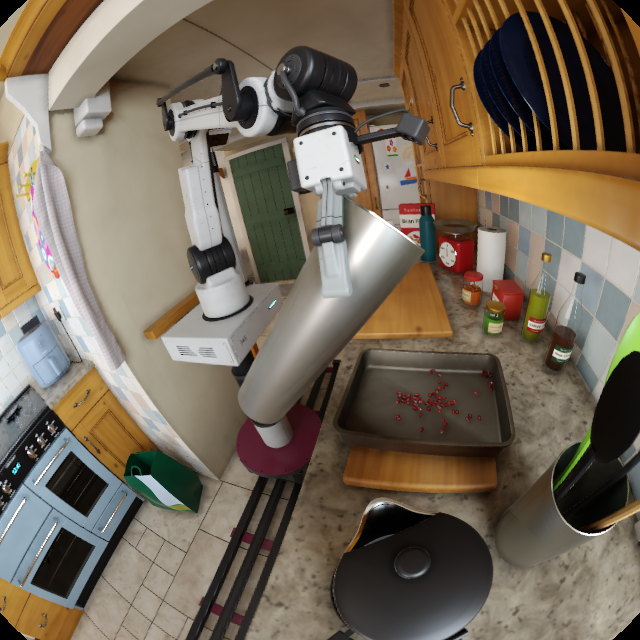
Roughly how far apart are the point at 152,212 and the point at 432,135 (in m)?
1.242

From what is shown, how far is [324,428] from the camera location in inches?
19.81

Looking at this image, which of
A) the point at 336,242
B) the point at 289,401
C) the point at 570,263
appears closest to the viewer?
the point at 336,242

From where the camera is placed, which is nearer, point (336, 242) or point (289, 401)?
point (336, 242)

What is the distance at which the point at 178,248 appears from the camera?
1.113 m

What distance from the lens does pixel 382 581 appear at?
4.35 inches

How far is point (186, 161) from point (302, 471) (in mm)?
4386

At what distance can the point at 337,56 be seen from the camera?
949 mm

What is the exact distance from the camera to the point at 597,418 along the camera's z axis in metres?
0.102

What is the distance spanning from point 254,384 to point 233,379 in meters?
1.314

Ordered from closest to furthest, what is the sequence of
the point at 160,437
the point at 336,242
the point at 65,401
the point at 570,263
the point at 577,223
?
the point at 336,242 < the point at 577,223 < the point at 570,263 < the point at 65,401 < the point at 160,437

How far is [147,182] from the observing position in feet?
2.879

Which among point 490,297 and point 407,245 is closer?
point 407,245

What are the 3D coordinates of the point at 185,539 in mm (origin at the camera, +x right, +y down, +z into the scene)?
(-728, 1188, 926)

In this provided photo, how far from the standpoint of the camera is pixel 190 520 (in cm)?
103.5

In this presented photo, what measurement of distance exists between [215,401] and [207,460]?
1.142ft

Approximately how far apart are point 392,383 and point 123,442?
4.915 ft

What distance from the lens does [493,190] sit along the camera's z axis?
34.2 centimetres

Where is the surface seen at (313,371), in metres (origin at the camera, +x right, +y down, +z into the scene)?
(-0.008, 0.060, 0.300)

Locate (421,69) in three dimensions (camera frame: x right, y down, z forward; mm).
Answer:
(372, -918, 590)

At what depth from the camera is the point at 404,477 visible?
0.349m

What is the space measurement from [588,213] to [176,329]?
993mm

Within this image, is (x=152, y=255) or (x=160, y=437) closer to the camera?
(x=152, y=255)
